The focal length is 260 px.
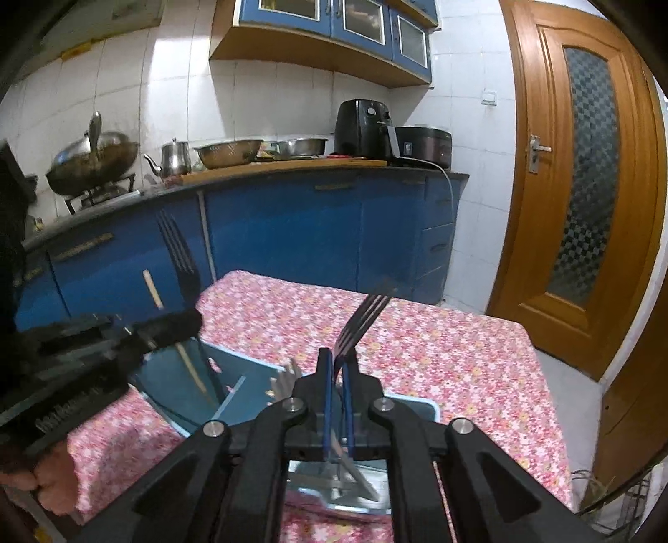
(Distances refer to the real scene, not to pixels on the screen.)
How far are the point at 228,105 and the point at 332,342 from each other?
3.352ft

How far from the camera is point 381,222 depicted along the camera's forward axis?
0.862 metres

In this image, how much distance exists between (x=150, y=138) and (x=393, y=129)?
95.0 centimetres

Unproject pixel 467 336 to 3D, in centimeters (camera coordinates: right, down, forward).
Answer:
(19.2, 6.7, 33.2)

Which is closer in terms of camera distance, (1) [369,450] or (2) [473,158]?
(1) [369,450]

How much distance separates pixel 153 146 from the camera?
25.93 inches

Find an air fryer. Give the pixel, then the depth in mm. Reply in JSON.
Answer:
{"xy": [363, 125], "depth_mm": 870}

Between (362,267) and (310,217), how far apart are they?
294mm

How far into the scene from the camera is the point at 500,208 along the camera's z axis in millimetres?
1059

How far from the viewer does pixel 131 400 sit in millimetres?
213

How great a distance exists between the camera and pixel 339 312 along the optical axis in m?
0.388

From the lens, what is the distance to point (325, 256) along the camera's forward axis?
758 millimetres

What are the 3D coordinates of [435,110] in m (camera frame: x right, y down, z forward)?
(0.566, -1.013, 1.093)

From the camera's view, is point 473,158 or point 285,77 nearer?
point 285,77

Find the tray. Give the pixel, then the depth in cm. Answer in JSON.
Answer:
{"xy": [430, 407], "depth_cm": 12.1}

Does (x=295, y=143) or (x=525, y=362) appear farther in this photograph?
(x=295, y=143)

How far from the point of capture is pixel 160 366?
6.12 inches

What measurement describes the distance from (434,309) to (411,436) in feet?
1.193

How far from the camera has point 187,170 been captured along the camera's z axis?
2.378ft
